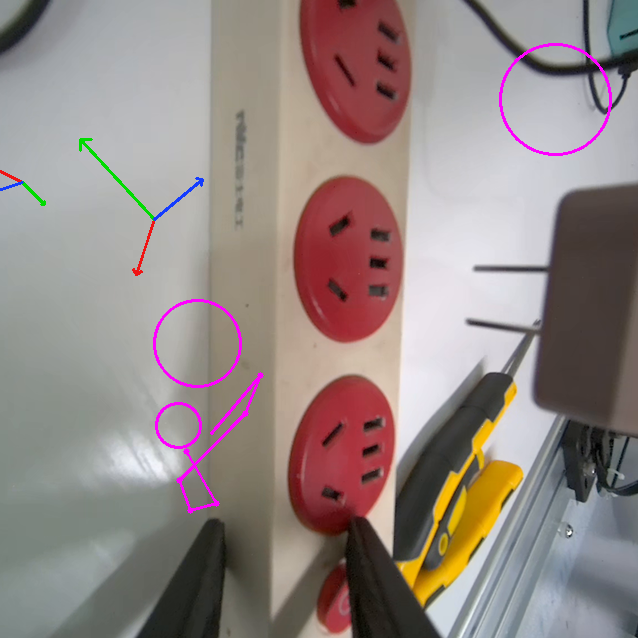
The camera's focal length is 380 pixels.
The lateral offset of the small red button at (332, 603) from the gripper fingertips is one centimetre to the right.
